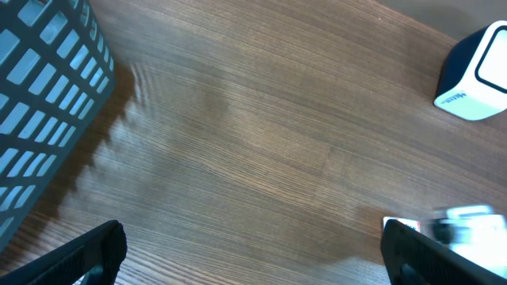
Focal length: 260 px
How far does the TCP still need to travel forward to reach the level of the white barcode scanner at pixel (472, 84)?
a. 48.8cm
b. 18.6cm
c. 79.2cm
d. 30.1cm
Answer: d
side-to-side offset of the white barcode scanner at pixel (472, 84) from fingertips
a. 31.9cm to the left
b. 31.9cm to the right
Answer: b
